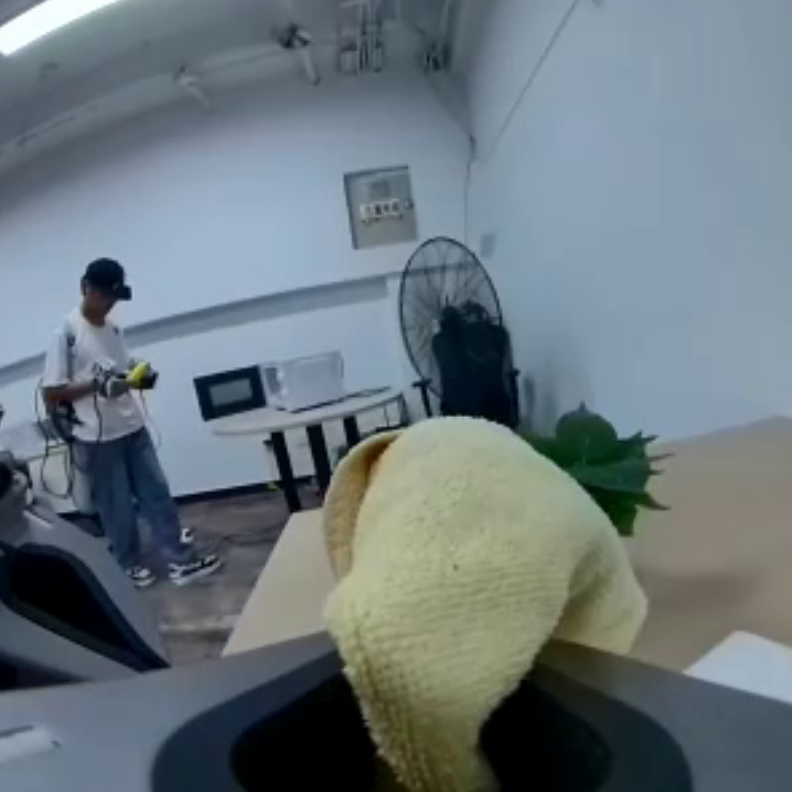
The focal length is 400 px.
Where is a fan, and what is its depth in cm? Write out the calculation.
Position in the image: (484, 374)
Endpoints: (406, 348), (502, 324)
Size in the image = sqrt((502 - 406)^2 + (348 - 324)^2) = 99 px
Actual size: about 63.5 cm
Distance = focal length * actual size / size in the image = 400 * 63.5 / 99 = 256.6 cm
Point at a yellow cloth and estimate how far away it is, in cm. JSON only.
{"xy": [468, 551], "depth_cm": 7.1}
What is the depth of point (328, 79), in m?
2.423
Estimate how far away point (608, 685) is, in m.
0.068
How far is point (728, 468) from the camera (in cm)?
55.2
